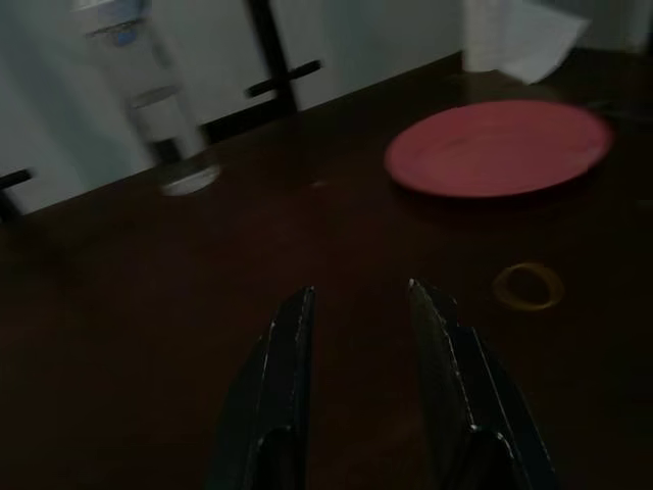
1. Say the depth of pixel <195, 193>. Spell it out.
Four hundred seventy-seven millimetres.
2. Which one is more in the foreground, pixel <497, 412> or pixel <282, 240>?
Pixel <497, 412>.
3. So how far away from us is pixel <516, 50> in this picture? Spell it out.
Five hundred seventy-six millimetres.
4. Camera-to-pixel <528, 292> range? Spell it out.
Two hundred forty-nine millimetres.
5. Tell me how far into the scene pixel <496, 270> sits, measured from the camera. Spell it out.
Two hundred seventy millimetres.
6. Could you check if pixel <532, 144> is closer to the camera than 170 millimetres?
No.
